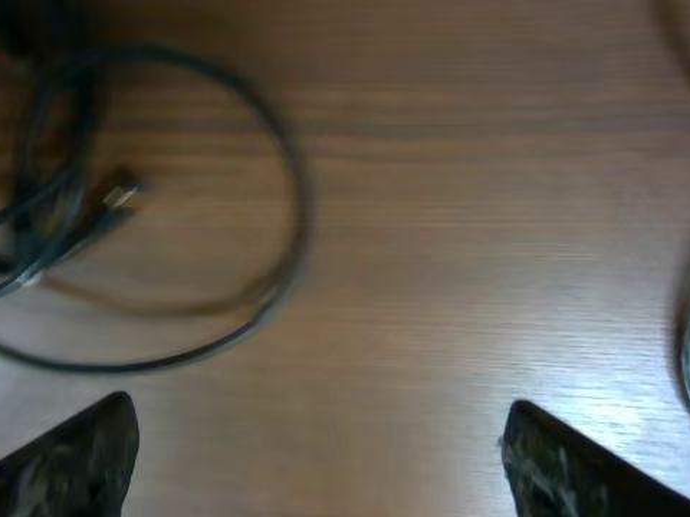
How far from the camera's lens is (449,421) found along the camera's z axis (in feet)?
0.734

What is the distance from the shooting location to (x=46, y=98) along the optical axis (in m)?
0.194

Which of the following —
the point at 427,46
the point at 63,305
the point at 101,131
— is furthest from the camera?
the point at 63,305

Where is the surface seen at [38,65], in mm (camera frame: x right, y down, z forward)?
(-130, -82, 190)

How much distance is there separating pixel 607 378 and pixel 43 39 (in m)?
0.281

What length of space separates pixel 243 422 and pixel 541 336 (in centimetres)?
14.9

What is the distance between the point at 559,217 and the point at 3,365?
0.931ft

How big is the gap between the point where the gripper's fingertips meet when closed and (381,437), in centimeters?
14.7

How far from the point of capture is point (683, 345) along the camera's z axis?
0.659 ft

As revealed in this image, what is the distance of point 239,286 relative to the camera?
0.698 feet

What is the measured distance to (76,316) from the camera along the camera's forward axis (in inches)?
8.92

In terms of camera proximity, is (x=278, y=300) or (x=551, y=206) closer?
(x=551, y=206)

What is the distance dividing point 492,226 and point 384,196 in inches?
1.80

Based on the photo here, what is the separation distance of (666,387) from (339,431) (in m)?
0.147

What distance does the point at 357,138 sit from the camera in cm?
18.8

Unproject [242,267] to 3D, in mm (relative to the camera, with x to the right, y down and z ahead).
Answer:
(-47, 4, 210)

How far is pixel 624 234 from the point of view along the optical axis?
190 mm

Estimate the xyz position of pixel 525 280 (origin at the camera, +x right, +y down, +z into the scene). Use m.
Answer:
(0.076, 0.009, 0.199)

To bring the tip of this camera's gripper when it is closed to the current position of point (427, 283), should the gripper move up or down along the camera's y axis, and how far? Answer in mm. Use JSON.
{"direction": "up", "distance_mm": 24}

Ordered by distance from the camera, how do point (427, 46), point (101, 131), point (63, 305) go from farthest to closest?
1. point (63, 305)
2. point (101, 131)
3. point (427, 46)

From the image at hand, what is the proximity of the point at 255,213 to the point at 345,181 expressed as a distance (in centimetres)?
4.2

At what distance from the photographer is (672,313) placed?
19.7 centimetres

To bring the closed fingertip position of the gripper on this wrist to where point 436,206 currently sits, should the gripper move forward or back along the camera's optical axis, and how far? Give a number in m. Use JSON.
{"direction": "forward", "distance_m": 0.098}

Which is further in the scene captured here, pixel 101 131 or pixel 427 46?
pixel 101 131

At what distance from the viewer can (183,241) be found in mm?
209

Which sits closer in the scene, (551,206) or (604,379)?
(551,206)

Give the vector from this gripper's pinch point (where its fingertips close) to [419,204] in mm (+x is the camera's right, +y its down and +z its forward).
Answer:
(35, -57, 99)
